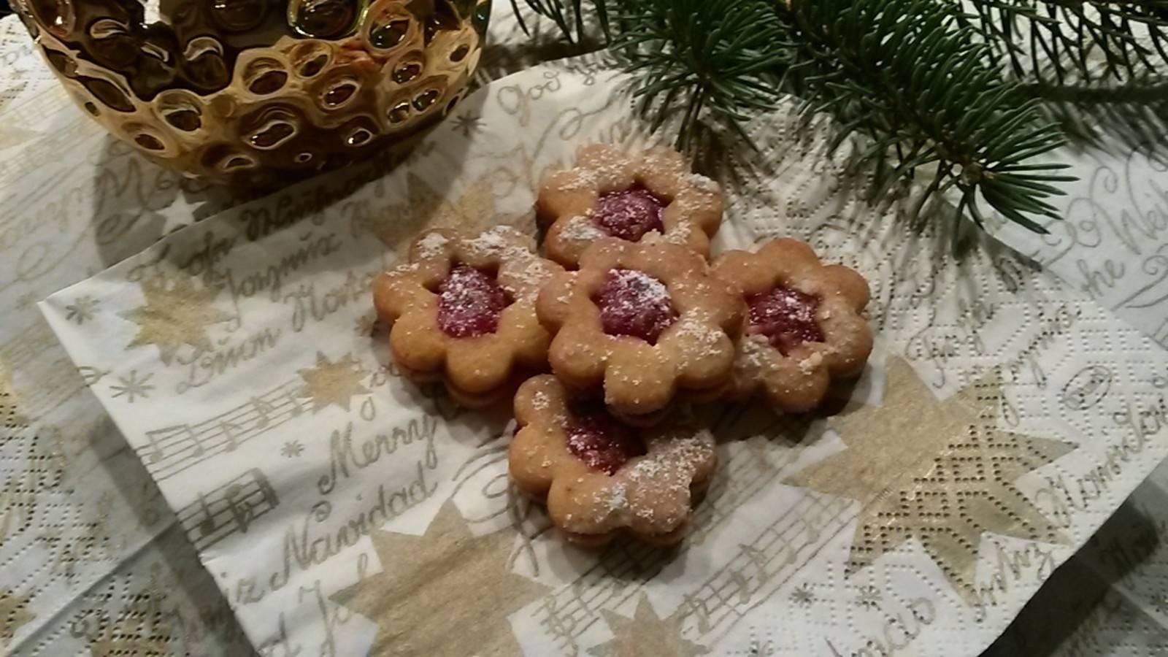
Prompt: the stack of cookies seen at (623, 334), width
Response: around 0.113 m

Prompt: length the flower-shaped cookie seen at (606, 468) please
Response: around 0.042 m

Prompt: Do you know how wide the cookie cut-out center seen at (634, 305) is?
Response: around 0.018 m

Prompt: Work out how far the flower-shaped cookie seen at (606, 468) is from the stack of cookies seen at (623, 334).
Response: around 0.031 m

